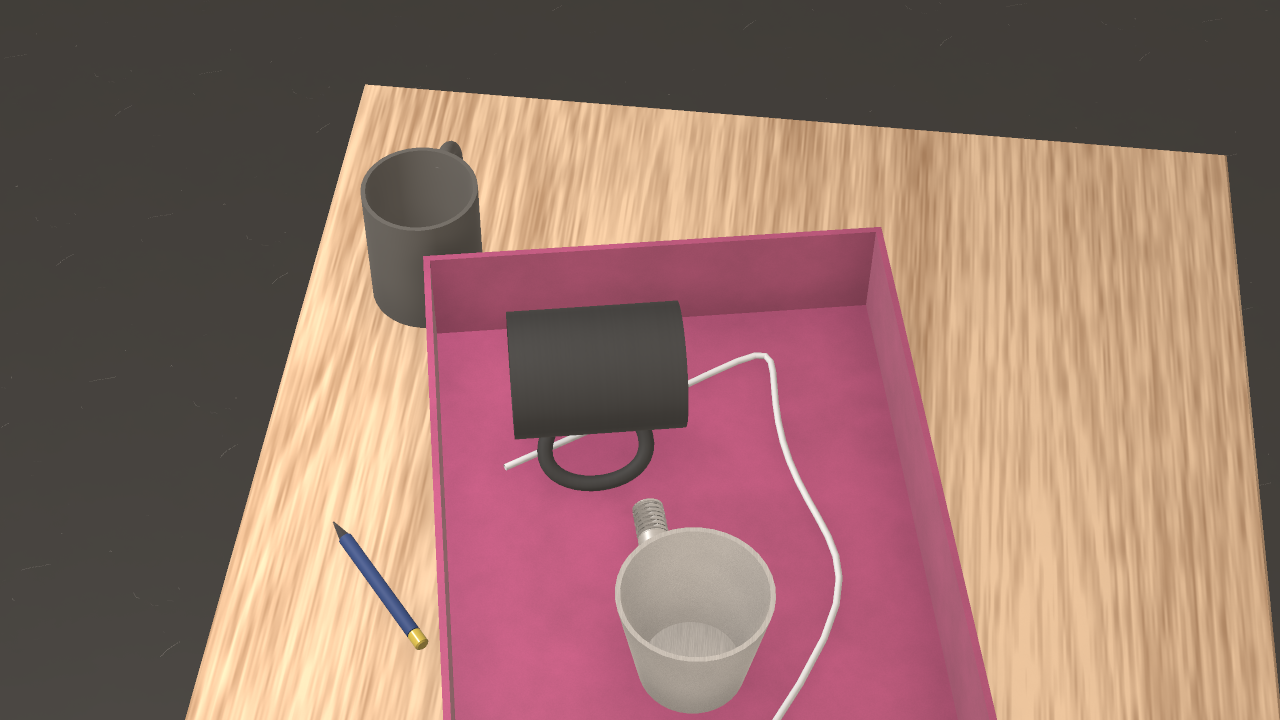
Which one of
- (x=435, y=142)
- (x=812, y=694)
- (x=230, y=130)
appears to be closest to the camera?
(x=812, y=694)

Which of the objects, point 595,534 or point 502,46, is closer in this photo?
point 595,534

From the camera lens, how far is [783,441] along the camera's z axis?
136.8cm

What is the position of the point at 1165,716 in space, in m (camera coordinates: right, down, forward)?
(0.308, 0.209, 1.248)

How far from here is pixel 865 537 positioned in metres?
1.325

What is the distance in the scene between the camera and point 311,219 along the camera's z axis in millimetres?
2332

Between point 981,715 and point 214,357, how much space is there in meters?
1.219

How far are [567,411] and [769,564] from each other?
0.156 meters

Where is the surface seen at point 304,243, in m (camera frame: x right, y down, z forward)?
(-0.364, -0.126, 2.309)

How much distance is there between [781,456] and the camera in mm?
1366

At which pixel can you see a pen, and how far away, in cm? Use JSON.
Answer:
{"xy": [381, 588], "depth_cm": 129.0}

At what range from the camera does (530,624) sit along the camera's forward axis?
50.45 inches

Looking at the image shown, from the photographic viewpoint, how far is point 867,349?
1.425 m

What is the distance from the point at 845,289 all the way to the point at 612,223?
0.178 meters

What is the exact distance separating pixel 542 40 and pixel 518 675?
54.65 inches

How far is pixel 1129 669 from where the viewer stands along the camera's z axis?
126.9 cm

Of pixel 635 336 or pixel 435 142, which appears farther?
pixel 435 142

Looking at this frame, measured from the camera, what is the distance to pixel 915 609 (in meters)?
1.291
